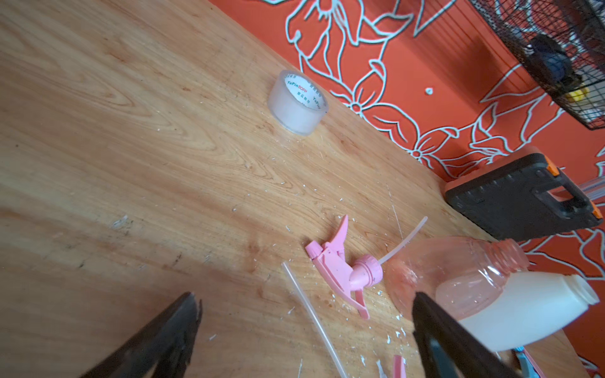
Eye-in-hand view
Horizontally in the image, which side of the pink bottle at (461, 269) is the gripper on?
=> left
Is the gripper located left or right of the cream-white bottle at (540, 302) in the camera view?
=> left
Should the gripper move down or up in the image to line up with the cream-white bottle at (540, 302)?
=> down
